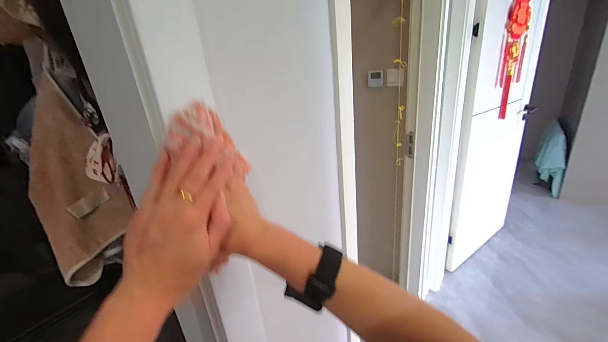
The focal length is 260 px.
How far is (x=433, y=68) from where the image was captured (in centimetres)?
123.0

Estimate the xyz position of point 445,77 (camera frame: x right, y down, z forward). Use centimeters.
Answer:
(69.2, -45.8, 128.2)

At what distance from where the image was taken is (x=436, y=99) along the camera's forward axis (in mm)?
1301

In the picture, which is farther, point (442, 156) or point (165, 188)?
point (442, 156)

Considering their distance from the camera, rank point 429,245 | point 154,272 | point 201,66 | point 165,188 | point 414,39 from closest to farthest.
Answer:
point 154,272 < point 165,188 < point 201,66 < point 414,39 < point 429,245

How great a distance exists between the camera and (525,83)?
1.772 m

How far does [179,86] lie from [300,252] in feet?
0.673

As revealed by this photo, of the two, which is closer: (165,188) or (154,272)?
(154,272)

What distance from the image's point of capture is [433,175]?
1.464 m

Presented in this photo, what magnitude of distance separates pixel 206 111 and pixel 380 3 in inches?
64.12

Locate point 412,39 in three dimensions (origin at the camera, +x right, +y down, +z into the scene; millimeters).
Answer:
(511, -619, 1231)

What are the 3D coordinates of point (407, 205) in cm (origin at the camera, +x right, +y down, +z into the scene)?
(61.3, 20.7, 155.5)

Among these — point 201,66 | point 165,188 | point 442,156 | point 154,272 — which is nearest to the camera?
point 154,272

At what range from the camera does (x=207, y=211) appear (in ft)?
0.828

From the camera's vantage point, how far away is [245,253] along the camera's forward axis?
0.268 meters

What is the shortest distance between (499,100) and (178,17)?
78.02 inches

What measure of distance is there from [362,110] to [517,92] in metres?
1.059

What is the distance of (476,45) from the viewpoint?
4.596 ft

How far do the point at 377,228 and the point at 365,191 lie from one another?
14.00 inches

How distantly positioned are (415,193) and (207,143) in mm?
1424

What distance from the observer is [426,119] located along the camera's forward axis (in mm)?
1323

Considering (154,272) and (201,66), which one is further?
(201,66)

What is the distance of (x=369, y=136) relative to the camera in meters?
1.956
